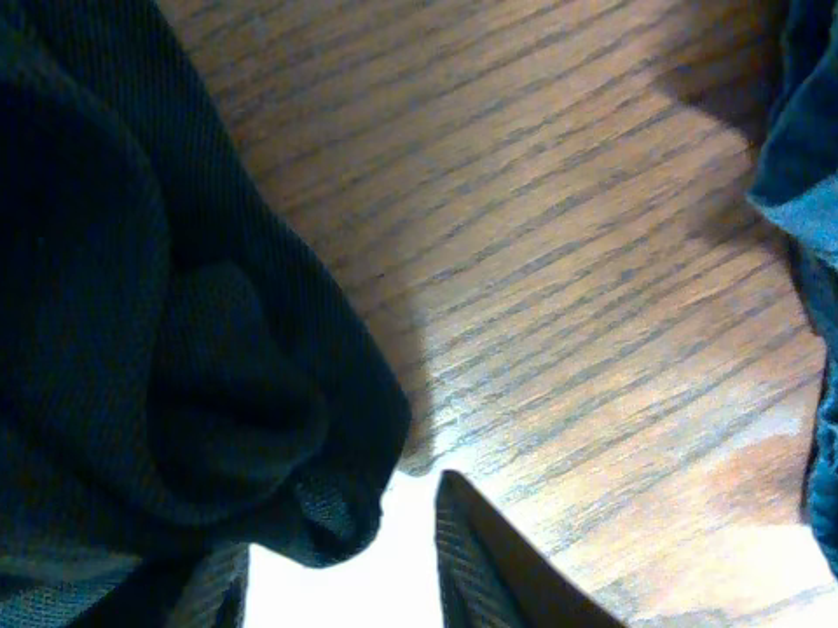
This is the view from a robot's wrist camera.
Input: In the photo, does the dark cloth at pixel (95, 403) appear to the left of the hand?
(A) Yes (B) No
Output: (A) Yes
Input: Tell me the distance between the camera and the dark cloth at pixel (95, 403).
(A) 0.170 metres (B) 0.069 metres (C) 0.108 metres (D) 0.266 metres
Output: (B) 0.069 metres
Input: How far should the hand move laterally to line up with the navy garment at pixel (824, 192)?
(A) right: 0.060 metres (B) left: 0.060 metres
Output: (A) right: 0.060 metres
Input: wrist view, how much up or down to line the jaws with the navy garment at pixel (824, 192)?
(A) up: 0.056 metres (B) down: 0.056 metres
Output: (A) up: 0.056 metres
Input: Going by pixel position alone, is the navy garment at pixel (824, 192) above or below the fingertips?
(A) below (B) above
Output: (B) above
